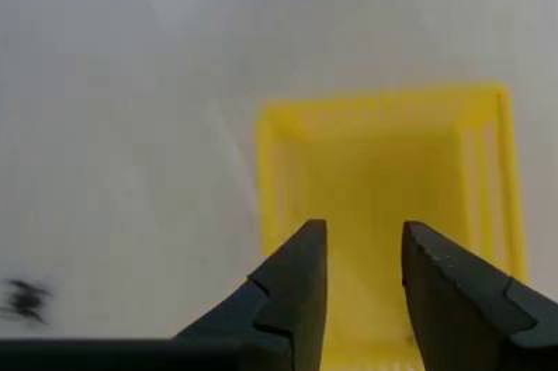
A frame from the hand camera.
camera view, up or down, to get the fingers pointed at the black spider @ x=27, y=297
I'd say down.
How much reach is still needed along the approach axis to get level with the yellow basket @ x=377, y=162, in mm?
The yellow basket is 144 mm ahead.
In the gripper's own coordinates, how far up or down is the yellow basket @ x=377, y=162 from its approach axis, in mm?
Shift 31 mm down.
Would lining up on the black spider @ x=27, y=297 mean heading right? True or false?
false
